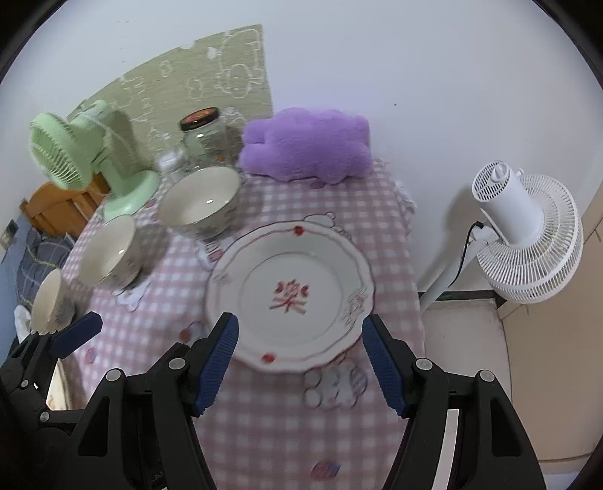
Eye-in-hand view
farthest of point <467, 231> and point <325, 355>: point <467, 231>
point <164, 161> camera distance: 361 mm
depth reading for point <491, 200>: 273 mm
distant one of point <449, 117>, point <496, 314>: point <496, 314>
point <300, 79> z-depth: 319 mm
